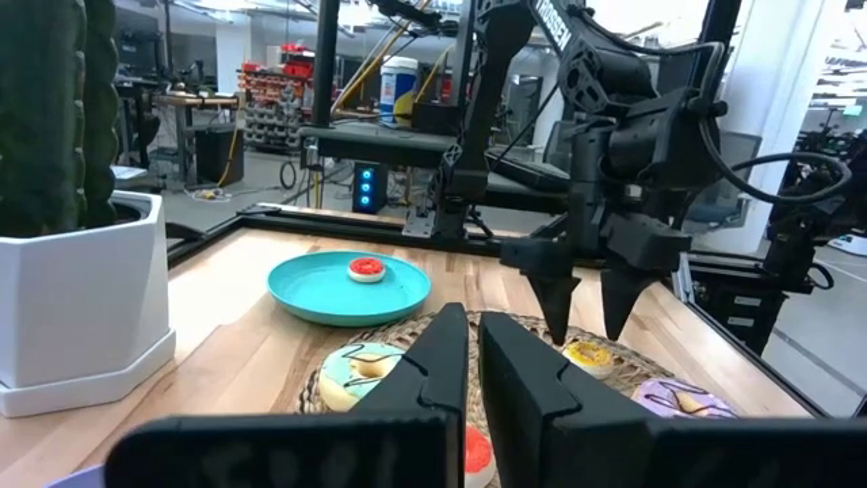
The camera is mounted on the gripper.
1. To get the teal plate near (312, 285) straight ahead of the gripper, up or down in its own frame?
down
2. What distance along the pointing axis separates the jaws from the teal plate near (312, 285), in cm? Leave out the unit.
32.7
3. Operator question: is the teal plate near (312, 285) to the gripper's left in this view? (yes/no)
yes
